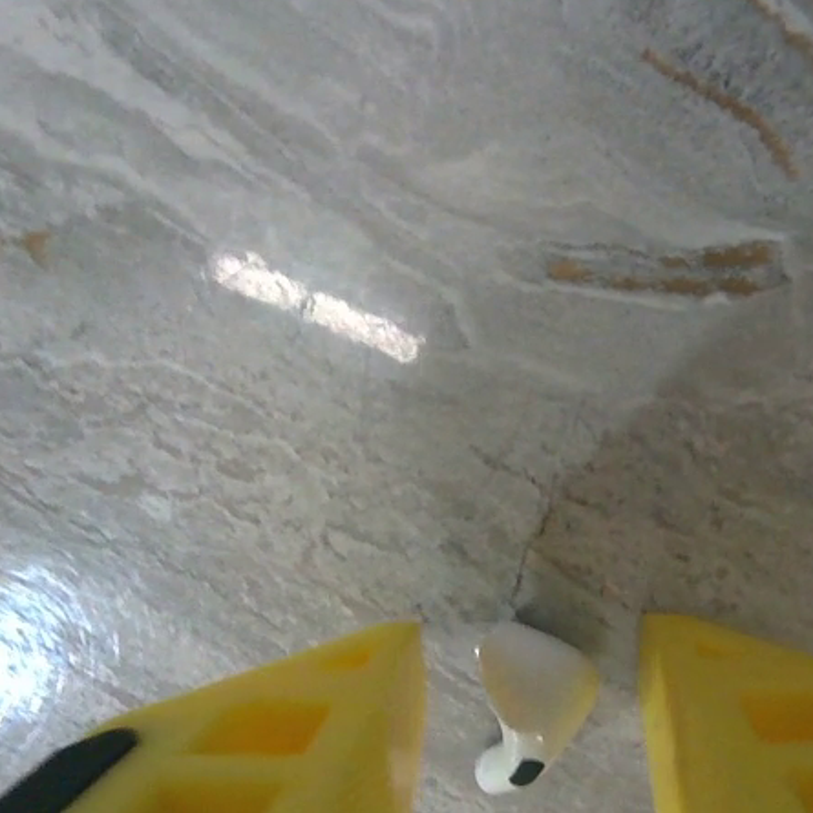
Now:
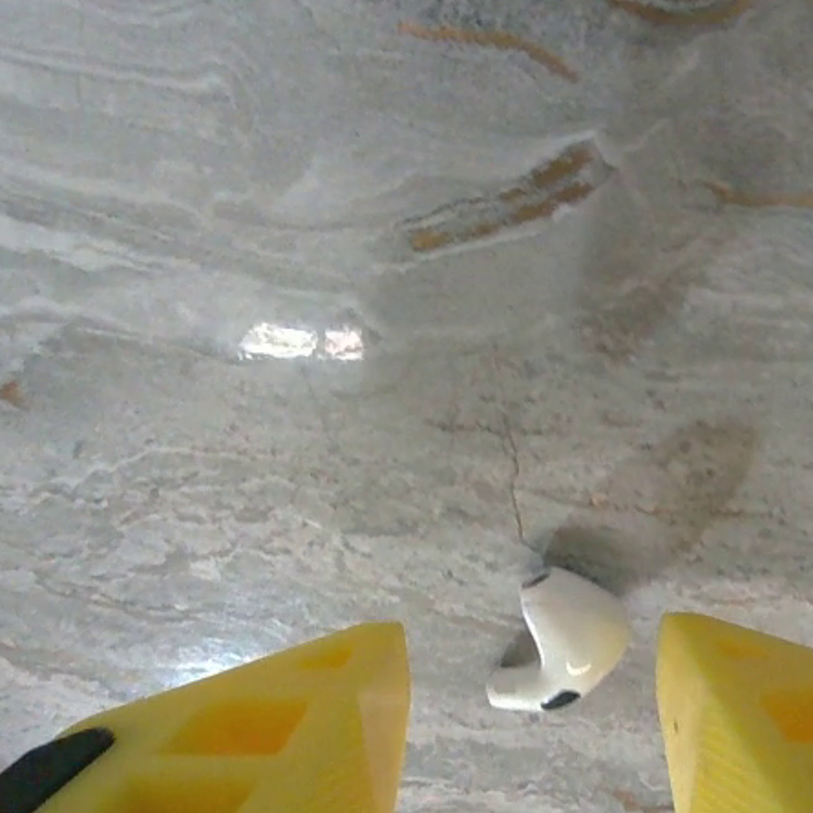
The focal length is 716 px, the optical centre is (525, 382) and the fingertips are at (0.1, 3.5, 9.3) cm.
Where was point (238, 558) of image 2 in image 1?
[199, 507]
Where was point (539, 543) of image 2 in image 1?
[527, 611]
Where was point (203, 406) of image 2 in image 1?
[242, 341]
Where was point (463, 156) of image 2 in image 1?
[644, 205]
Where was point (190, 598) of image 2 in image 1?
[125, 529]
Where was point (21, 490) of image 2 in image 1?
out of view
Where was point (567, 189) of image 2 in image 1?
[732, 279]
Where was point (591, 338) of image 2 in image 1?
[682, 433]
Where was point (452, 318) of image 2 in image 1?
[552, 357]
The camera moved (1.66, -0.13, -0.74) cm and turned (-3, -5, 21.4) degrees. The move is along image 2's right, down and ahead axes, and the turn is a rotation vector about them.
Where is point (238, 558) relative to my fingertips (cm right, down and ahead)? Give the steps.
Same point in image 1: (199, 507)
Lens distortion: small
With the camera's turn undone = (199, 507) rotated by (3, 5, -21.4) degrees = (331, 560)
Disparity in x = 331 - 238 = 93 px
Pixels from centre = 331 - 525 = -194 px
Depth = (focal length * move right - pixels from centre * move ahead) / disparity = (716 * 1.66 - (-194) * (-0.74)) / 93 = (1188.56 - 143.56) / 93 = 1045 / 93 = 11.2 cm
Right of the camera = (x - centre x) * depth / focal length = (238 - 525) * 11.2 / 716 = -4.5 cm
Down from the camera = (y - centre y) * depth / focal length = (558 - 382) * 11.2 / 716 = 2.8 cm
From the fingertips = (right, down, depth) - fingertips = (-4.5, 2.8, 11.2) - (0.1, 3.5, 9.3) = (-4.6, -0.7, 1.9) cm
Would closing now pinch that exact spot? no
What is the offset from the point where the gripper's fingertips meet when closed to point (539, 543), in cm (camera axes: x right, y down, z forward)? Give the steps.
Same point in image 1: (527, 611)
Lens distortion: small
With the camera's turn undone = (527, 611) rotated by (3, 5, -21.4) degrees = (664, 545)
Disparity in x = 664 - 539 = 125 px
Pixels from centre = 664 - 525 = 139 px
Depth = (focal length * move right - pixels from centre * move ahead) / disparity = (716 * 1.66 - 139 * (-0.74)) / 125 = (1188.56 - (-102.86)) / 125 = 1291.42 / 125 = 10.3 cm
Right of the camera = (x - centre x) * depth / focal length = (539 - 525) * 10.3 / 716 = 0.2 cm
Down from the camera = (y - centre y) * depth / focal length = (543 - 382) * 10.3 / 716 = 2.3 cm
From the fingertips = (right, down, depth) - fingertips = (0.2, 2.3, 10.3) - (0.1, 3.5, 9.3) = (0.1, -1.2, 1.0) cm
Would closing now pinch that exact spot? maybe
